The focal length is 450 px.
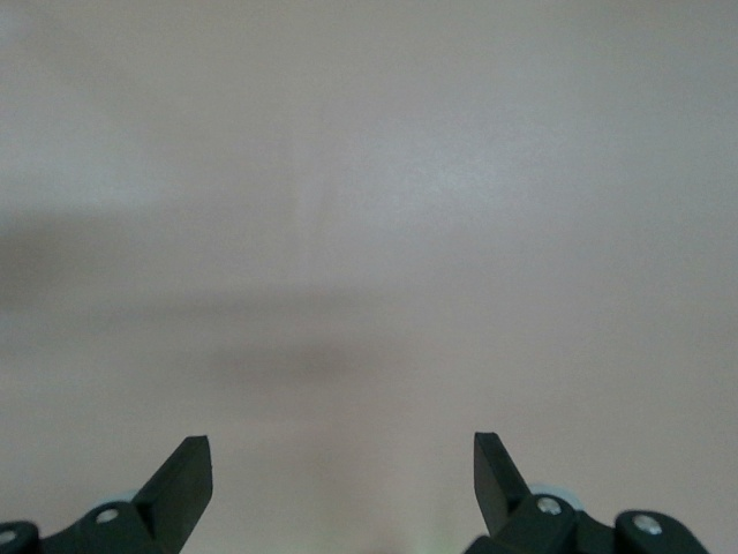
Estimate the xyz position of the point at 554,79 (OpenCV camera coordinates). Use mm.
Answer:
(254, -278, 617)

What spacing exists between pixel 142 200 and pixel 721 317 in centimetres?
87.1

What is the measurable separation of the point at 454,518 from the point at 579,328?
0.358 m

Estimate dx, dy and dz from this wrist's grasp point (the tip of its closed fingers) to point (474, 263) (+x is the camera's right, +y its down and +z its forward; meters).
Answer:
(0.160, -0.082, 0.488)

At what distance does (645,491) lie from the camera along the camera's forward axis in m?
0.694

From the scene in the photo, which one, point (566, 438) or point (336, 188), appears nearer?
point (336, 188)

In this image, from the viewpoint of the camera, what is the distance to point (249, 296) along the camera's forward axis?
0.664 m

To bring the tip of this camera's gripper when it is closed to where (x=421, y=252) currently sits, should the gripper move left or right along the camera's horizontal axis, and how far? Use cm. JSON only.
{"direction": "right", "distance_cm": 8.3}

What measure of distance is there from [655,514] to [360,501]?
682 mm

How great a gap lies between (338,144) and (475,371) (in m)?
0.389

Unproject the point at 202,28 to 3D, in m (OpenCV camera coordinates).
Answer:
(-0.236, -0.349, 0.616)

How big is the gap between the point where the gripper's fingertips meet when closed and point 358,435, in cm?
55.7

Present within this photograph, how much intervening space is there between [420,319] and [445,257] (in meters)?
0.098

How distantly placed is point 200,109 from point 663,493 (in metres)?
0.911

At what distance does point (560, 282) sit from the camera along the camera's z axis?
0.653m

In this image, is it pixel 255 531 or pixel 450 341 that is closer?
pixel 450 341

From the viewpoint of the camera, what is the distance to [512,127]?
0.627m

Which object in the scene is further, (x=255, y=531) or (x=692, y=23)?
(x=255, y=531)

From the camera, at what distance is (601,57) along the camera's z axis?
0.612m

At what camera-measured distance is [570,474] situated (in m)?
0.692

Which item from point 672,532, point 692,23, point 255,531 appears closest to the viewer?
point 672,532

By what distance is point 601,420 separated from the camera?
26.75 inches

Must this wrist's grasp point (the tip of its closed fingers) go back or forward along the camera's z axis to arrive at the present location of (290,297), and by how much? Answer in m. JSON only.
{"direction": "forward", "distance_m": 0.499}

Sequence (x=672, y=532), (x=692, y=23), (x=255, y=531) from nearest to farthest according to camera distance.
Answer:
(x=672, y=532), (x=692, y=23), (x=255, y=531)

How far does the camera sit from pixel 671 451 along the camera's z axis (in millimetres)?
684

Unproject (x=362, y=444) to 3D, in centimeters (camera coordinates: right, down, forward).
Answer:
(-1.4, 25.8, 69.2)

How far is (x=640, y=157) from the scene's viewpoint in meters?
0.629
